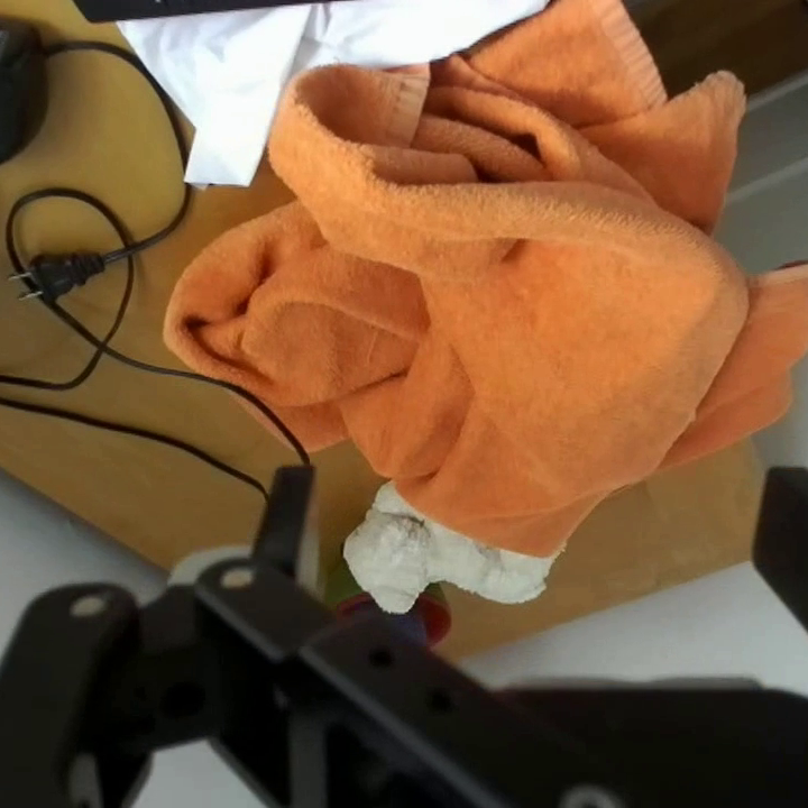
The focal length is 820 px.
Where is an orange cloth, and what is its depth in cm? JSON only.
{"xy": [552, 327], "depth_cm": 41.7}
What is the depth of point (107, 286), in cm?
48.5
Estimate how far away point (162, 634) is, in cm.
11.1
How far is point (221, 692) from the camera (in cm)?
11.6
